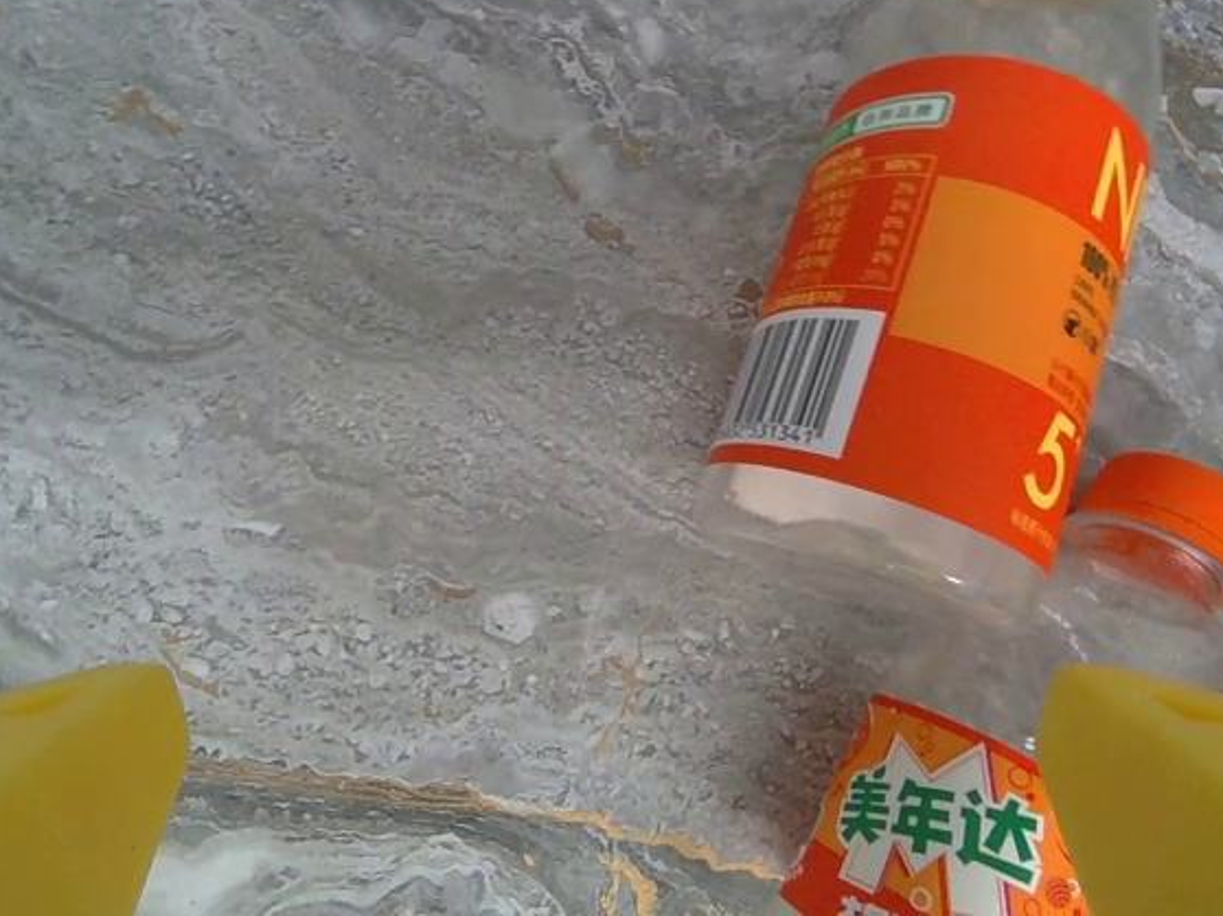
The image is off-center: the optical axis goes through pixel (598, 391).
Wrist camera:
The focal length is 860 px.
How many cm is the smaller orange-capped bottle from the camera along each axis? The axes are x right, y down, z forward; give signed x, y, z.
(5.5, 7.1, 13.8)
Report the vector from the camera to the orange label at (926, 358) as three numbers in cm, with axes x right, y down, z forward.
(4.8, -0.5, 12.6)
